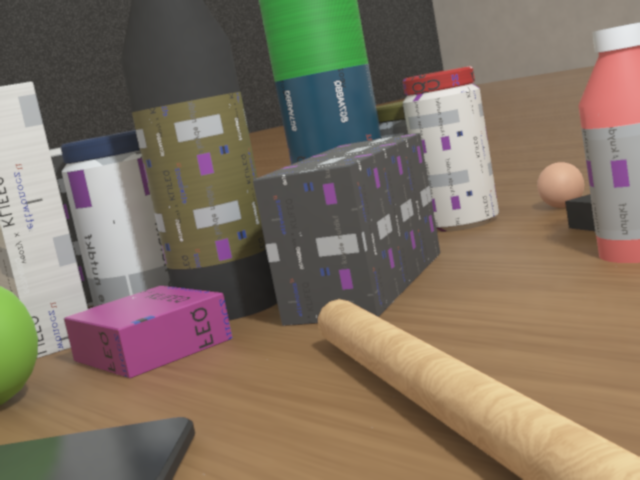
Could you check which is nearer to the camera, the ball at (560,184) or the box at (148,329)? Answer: the box
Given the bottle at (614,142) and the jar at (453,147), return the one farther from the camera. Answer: the jar
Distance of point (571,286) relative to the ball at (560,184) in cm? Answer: 24.6 centimetres
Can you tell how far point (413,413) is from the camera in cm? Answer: 37.9 centimetres
